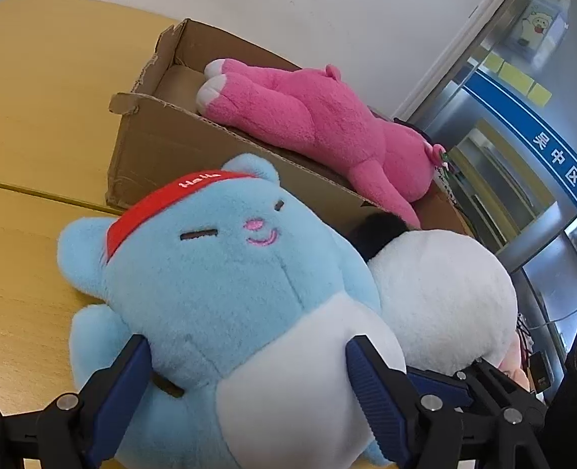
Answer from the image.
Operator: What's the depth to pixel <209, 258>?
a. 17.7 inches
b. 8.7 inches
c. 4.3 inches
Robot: c
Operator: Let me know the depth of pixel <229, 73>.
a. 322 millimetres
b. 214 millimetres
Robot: a
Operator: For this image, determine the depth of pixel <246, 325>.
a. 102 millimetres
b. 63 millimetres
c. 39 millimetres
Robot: a
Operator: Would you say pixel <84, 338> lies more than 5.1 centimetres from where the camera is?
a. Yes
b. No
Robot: a
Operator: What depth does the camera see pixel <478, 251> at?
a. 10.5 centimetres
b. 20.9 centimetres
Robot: b
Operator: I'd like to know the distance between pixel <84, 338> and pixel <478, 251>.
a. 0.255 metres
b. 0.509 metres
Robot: a
